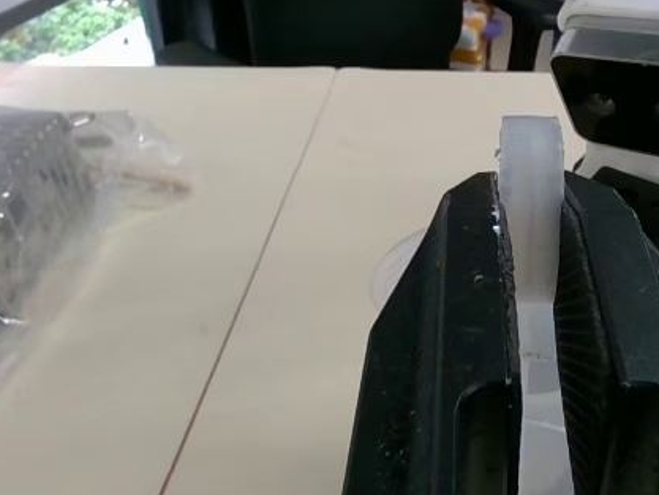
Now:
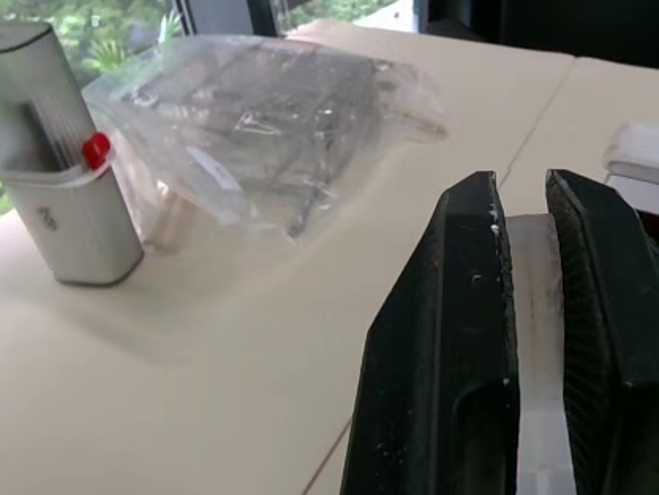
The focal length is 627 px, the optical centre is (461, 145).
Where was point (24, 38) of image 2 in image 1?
out of view
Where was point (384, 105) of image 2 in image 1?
[95, 168]
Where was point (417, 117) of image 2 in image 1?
[145, 177]
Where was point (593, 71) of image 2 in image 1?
[358, 82]
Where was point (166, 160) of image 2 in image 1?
out of view
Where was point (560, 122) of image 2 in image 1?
[329, 149]
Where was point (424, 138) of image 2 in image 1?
[159, 201]
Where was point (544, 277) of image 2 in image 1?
on the gripper
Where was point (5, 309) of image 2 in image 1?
out of view
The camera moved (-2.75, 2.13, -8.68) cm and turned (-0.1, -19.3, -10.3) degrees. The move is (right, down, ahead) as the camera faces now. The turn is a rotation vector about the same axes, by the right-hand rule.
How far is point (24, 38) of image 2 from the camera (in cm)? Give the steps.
In image 1: out of view, so can't triangulate
Depth ≈ 35.7 cm
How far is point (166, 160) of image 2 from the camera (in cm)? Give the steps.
In image 1: out of view, so can't triangulate
Depth ≈ 37.1 cm
